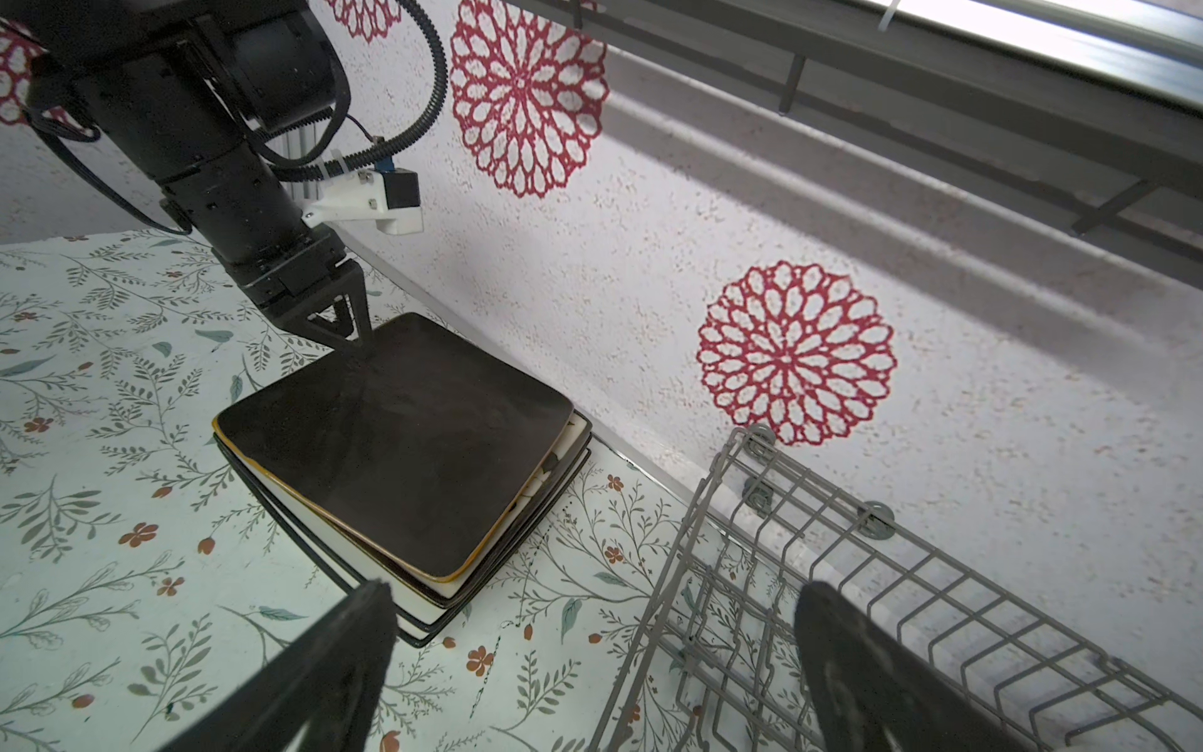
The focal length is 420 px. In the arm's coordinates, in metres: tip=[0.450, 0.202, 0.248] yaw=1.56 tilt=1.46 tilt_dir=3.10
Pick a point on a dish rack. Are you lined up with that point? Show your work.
Dish rack: at (774, 528)
Spot straight below the gripper: below the picture
Error right in the picture ≈ 0.258 m
Error up in the picture ≈ 0.224 m
Picture right, in the arm's axes = (cos(yaw), sin(yaw)) = (cos(1.56), sin(1.56)) = (0.011, 1.000)
Picture up, in the arm's axes = (-sin(yaw), cos(yaw)) = (-1.000, 0.011)
Move = error right * picture right + error up * picture up = 0.258 * (0.011, 1.000) + 0.224 * (-1.000, 0.011) = (-0.221, 0.260) m
New position = tip + move = (0.450, 0.202) + (-0.221, 0.260) = (0.229, 0.462) m
Distance to move = sqrt((-0.221)^2 + 0.260^2) = 0.341 m
Lined up (within 0.02 m)? 0.341 >= 0.02, so no
